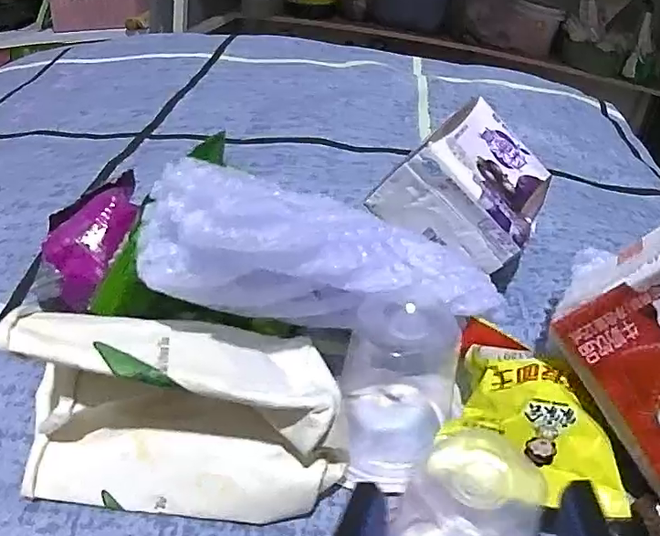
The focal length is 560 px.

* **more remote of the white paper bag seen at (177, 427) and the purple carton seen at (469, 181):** purple carton
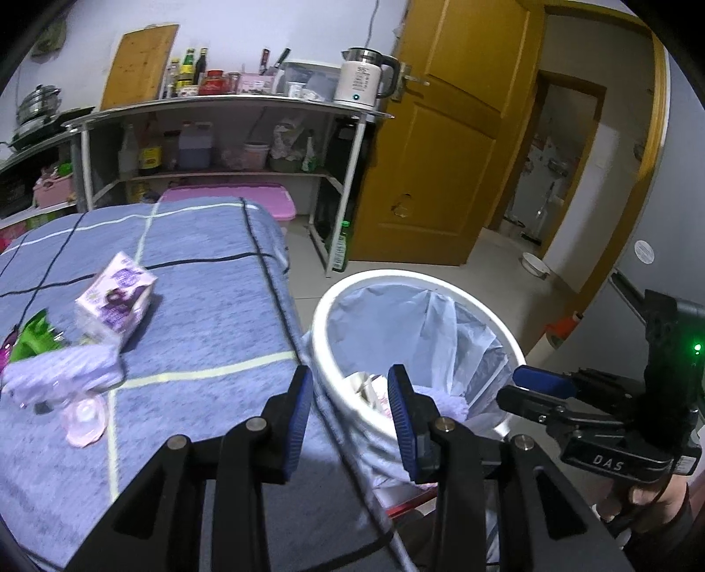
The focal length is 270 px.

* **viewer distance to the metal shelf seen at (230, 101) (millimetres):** 629
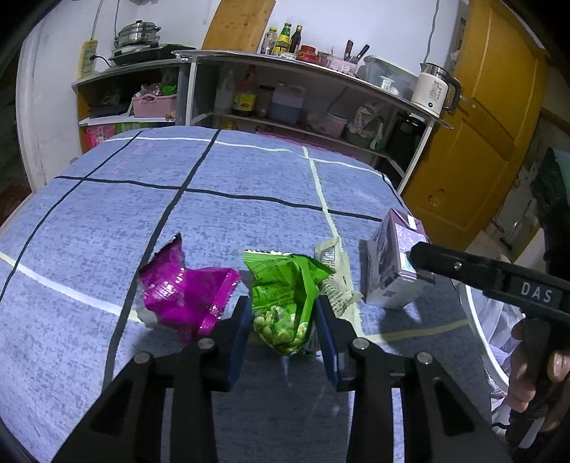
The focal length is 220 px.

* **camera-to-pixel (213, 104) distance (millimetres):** 933
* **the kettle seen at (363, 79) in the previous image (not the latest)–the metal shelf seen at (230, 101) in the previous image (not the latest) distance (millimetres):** 438
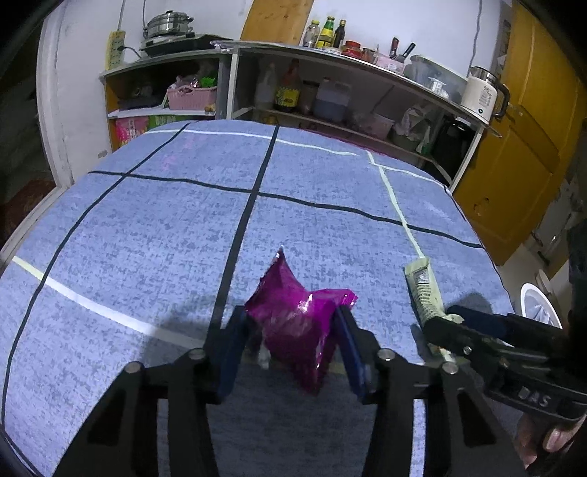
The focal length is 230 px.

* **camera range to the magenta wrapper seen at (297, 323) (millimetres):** 96
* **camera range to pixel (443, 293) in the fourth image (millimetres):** 170
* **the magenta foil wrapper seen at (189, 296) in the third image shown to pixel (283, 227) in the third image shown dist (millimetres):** 126
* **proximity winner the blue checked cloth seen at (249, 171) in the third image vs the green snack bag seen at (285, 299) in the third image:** green snack bag
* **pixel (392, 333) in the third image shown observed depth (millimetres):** 150
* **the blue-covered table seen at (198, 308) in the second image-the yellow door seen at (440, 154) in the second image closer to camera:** blue-covered table
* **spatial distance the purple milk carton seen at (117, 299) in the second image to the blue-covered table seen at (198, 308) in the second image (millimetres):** 80
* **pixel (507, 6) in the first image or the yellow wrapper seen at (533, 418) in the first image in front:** yellow wrapper seen at (533, 418) in the first image
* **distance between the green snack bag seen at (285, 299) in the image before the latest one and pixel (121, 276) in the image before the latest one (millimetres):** 123
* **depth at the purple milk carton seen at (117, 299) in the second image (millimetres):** 159
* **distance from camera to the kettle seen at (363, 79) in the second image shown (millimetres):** 661
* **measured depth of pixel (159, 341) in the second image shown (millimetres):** 185
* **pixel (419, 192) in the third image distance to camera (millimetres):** 1024
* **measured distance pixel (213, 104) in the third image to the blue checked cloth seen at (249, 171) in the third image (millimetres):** 959
